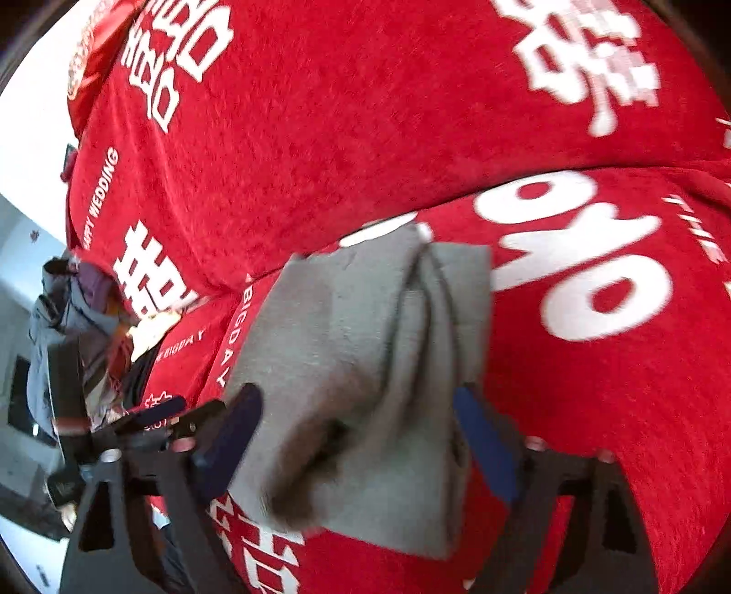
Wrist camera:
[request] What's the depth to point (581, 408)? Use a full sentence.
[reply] Point (581, 408) is at a depth of 12.1cm.
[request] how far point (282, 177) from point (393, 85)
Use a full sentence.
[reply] The estimated distance from point (393, 85) to point (282, 177) is 15.3cm.
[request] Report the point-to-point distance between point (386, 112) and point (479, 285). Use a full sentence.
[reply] The estimated distance from point (479, 285) to point (386, 112) is 16.9cm.
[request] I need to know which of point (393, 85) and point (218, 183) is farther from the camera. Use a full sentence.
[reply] Comparing point (393, 85) with point (218, 183), the object at greater depth is point (218, 183).
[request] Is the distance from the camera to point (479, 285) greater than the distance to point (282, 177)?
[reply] No
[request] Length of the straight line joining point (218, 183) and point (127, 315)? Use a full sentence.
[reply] The distance separating point (218, 183) and point (127, 315) is roughly 73.8cm.
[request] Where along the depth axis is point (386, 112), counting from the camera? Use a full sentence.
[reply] The depth of point (386, 112) is 20.1cm.
